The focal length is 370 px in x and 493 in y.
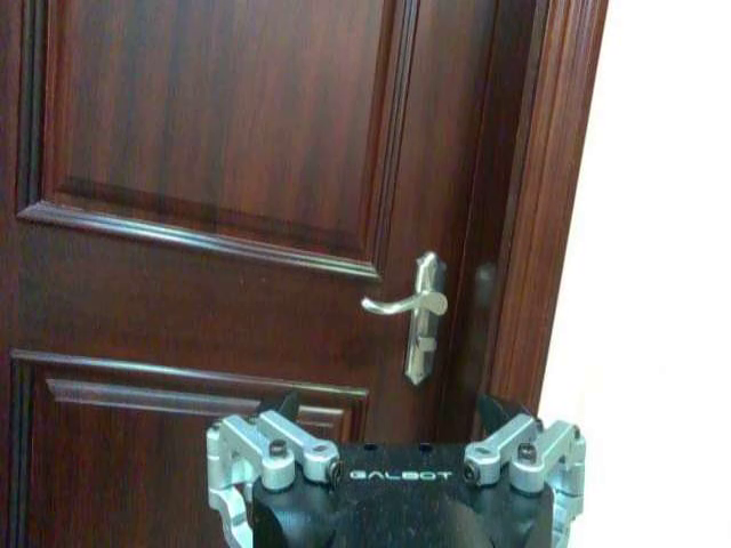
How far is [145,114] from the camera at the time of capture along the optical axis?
486mm

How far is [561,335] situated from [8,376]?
0.748m

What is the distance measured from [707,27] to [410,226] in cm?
44.4

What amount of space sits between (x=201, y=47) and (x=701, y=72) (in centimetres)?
67.6

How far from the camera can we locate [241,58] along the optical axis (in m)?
0.500

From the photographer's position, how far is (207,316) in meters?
0.530

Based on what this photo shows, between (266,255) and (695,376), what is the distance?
2.141ft

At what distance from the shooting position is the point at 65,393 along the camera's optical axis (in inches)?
19.97

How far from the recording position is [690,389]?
0.565 meters

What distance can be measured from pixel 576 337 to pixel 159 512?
638mm

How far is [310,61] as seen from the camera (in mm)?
516

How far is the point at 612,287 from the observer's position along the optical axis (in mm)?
522

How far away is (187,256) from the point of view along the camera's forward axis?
20.20 inches

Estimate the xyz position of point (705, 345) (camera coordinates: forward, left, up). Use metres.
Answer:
(0.561, -0.497, -0.077)

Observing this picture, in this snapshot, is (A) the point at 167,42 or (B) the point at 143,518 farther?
(B) the point at 143,518

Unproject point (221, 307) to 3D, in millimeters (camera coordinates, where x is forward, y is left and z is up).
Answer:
(532, 219, -33)

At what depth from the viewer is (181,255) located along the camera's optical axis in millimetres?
511

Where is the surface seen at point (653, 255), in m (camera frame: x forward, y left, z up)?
(0.528, -0.396, 0.023)

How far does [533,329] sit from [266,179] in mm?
391

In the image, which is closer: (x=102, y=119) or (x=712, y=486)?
(x=102, y=119)

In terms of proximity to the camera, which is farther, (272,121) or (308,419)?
(308,419)
